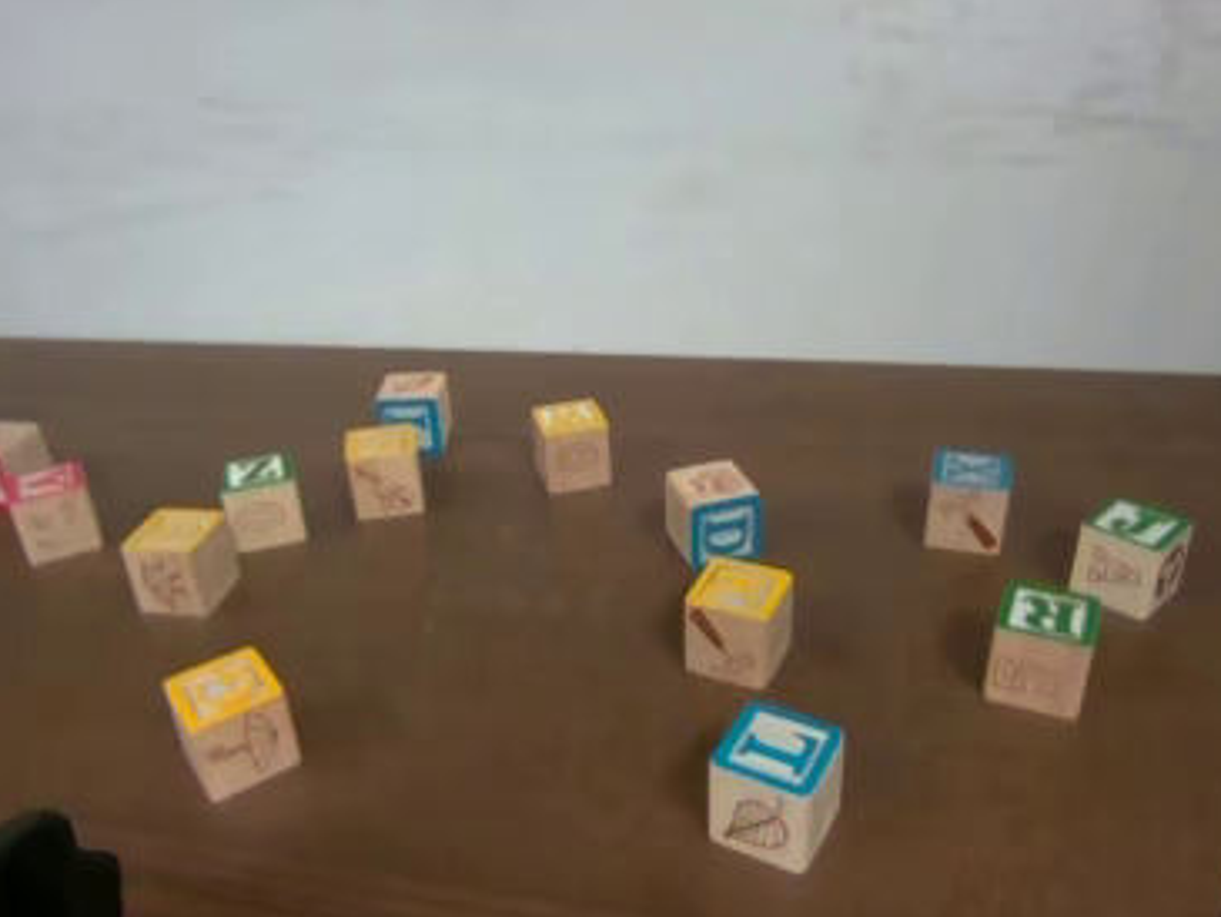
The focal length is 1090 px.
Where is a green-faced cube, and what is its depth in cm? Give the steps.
Position in the image: (1135, 537)
Edges: (1077, 540), (1182, 575)
Apparent span = √((1182 - 1077)² + (575 - 540)²) = 111 px
Actual span ≈ 4.2 cm
Depth = focal length × actual span / apparent span = 1090 × 4.2 / 111 = 41.2 cm
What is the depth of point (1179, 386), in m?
0.591
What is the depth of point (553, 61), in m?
0.579
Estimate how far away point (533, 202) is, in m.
0.619
